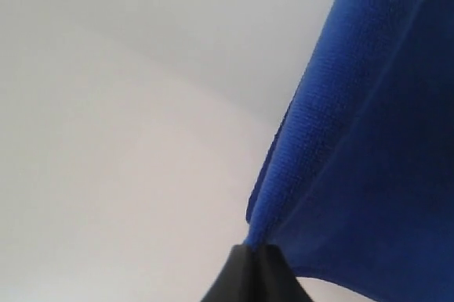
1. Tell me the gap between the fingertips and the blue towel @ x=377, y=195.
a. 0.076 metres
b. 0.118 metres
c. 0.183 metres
b
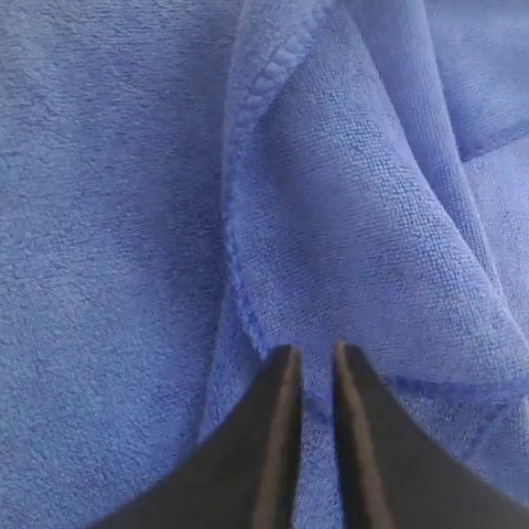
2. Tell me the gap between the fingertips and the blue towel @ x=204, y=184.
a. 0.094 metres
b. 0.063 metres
b
